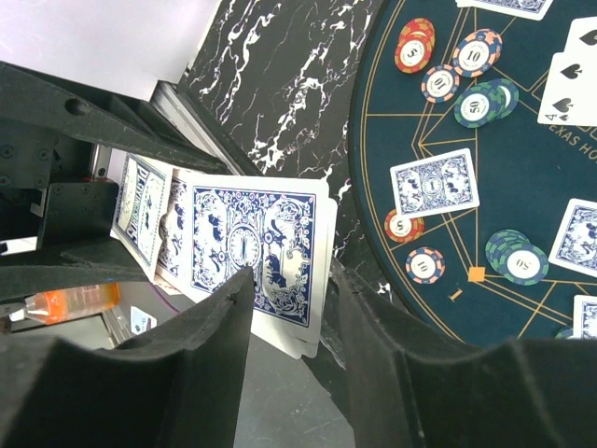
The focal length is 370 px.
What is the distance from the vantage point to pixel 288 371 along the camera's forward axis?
0.569 meters

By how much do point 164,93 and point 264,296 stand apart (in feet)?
2.203

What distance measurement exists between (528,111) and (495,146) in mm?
41

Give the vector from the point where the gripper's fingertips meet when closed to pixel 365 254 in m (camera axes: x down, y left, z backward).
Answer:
(0.015, -0.087, -0.324)

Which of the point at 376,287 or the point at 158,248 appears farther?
the point at 376,287

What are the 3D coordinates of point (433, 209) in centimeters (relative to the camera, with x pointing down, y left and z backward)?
(-2.0, -15.0, -40.6)

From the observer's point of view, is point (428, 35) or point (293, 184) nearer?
point (293, 184)

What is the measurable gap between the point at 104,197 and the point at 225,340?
0.192 meters

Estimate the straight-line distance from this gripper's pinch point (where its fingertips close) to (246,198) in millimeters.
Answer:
40

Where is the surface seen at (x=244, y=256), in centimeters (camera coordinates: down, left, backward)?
(1.3, 2.4, -16.1)

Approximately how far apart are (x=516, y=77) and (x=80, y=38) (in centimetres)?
60.8

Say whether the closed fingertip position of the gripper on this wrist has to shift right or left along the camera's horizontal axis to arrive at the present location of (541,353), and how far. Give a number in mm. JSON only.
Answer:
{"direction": "right", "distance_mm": 24}

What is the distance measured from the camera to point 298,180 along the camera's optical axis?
142 mm

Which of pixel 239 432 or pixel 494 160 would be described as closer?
pixel 494 160

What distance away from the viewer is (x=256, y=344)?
1.986 feet

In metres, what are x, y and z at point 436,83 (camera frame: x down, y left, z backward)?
(-0.157, -0.150, -0.397)

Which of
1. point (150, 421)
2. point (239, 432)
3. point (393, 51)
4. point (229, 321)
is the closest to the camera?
point (150, 421)

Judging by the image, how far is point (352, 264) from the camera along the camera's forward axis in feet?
1.598

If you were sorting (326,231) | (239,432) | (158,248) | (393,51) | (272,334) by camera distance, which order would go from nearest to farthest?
(326,231)
(272,334)
(158,248)
(393,51)
(239,432)

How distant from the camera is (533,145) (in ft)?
1.150

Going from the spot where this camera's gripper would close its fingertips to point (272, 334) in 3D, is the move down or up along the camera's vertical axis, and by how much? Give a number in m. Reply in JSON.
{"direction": "down", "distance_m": 0.026}

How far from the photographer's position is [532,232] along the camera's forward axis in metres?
0.357

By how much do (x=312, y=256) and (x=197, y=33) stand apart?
63.2cm

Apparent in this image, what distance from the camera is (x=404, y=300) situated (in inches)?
17.39

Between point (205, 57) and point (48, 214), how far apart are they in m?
0.502

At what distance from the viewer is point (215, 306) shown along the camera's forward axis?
10.0 cm

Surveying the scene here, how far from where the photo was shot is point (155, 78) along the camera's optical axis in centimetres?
69.0
